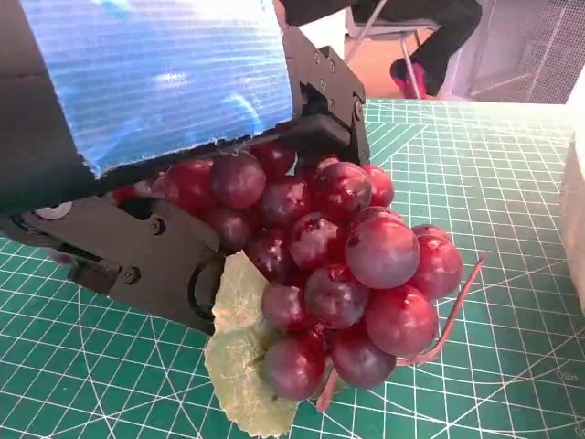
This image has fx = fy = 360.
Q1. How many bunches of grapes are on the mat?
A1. One bunch

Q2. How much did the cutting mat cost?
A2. Can't tell from the photo

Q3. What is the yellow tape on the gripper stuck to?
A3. The tape on the gripper is blue, not yellow, and it is stuck to a black part.

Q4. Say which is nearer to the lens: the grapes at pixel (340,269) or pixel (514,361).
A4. The grapes at pixel (340,269) is nearer.

